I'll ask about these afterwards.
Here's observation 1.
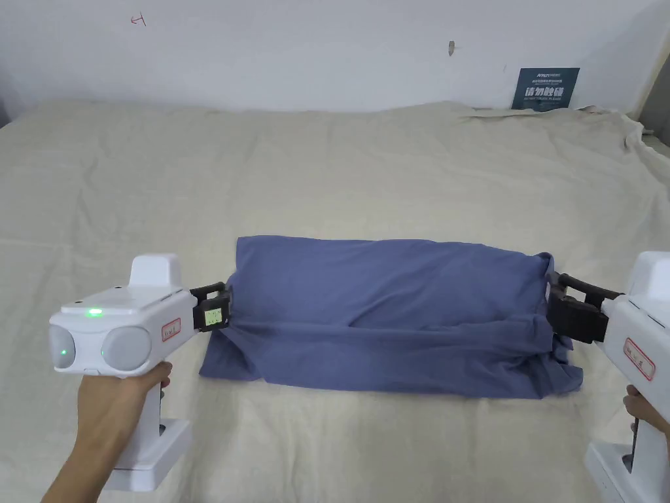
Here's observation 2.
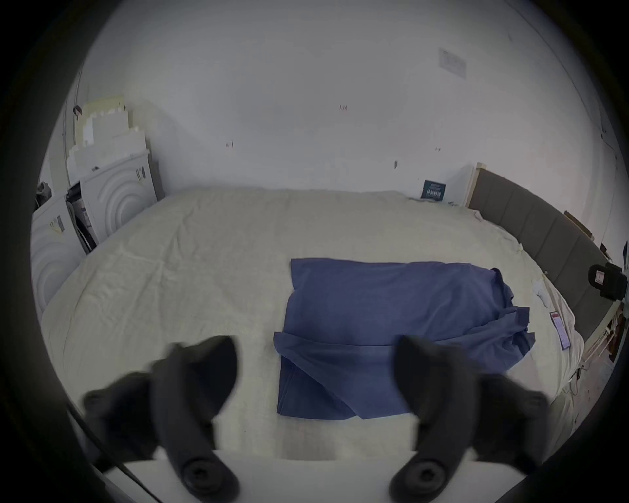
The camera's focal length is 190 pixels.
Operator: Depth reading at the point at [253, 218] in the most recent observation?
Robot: Approximately 25.2 in
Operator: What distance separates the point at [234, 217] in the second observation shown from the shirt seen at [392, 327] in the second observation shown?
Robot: Approximately 24.5 in
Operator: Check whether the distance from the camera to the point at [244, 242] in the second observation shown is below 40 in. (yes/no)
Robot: Yes
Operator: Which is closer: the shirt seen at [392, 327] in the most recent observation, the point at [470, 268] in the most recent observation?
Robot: The shirt seen at [392, 327] in the most recent observation
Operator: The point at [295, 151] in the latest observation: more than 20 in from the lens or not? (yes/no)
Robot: Yes
